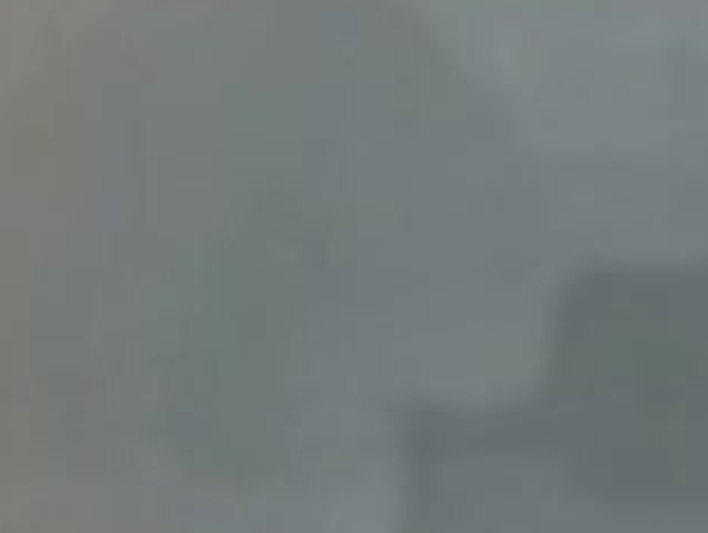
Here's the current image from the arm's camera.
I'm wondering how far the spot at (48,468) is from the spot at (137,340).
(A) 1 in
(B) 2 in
A
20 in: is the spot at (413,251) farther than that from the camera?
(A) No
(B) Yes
A
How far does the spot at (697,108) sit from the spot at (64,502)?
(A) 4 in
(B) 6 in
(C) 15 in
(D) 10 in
A
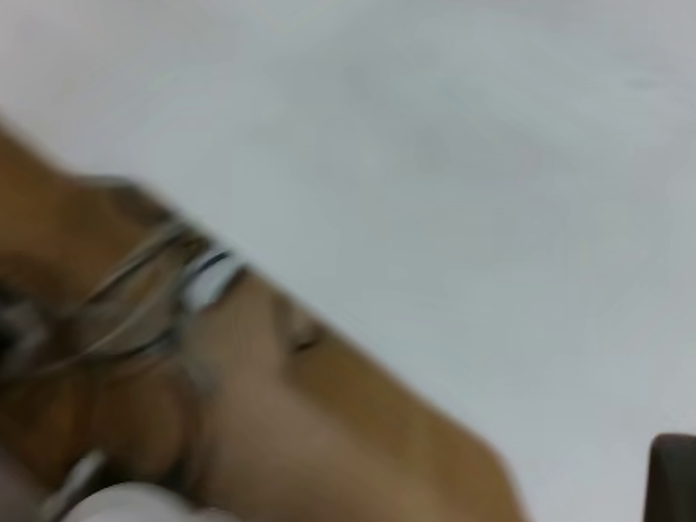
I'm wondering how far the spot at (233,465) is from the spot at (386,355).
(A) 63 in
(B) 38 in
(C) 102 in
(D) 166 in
B
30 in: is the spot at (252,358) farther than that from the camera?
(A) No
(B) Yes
B
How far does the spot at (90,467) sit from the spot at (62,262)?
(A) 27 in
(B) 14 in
B
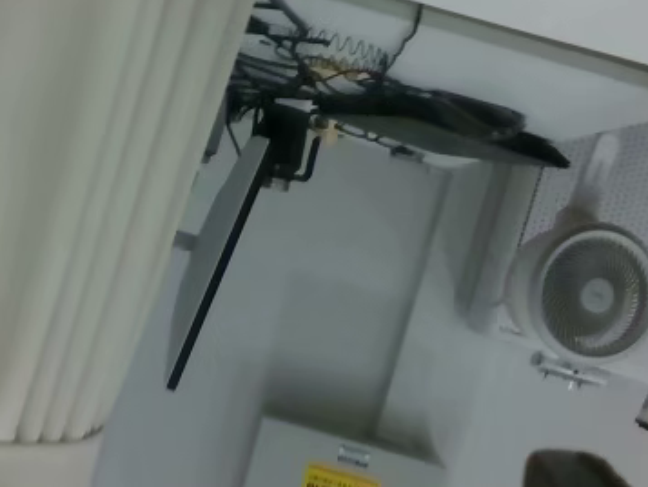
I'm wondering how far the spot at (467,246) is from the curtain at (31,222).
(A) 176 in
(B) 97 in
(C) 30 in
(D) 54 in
B
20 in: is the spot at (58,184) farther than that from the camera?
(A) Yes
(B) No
A
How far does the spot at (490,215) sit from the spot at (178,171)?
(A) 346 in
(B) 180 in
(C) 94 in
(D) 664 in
C
